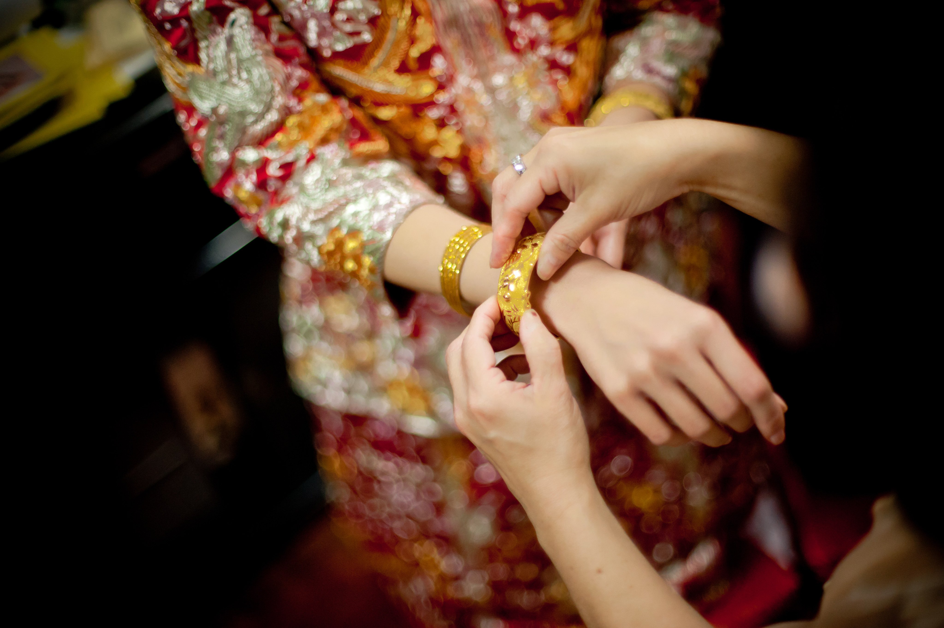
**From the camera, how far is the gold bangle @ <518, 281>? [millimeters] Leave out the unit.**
471

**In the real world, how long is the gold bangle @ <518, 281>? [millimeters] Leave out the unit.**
62

